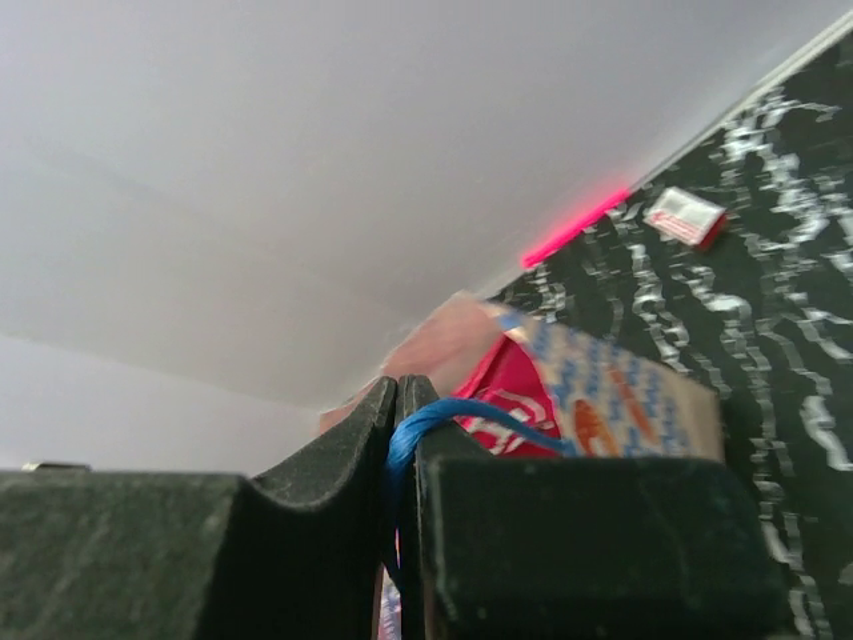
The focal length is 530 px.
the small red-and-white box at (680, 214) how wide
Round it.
about 4 cm
